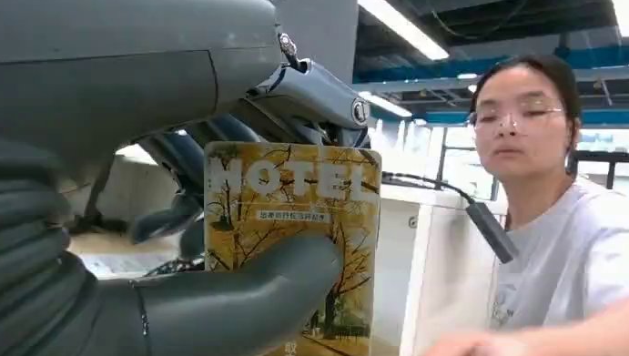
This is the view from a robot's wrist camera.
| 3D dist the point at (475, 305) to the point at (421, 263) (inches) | 4.7 |
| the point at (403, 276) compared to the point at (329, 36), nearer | point at (329, 36) |
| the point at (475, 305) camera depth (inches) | 17.2 |
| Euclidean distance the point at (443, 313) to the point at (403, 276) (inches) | 8.1 |
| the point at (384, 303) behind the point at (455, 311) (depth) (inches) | 8.6 |
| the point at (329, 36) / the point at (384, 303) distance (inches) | 16.5 |
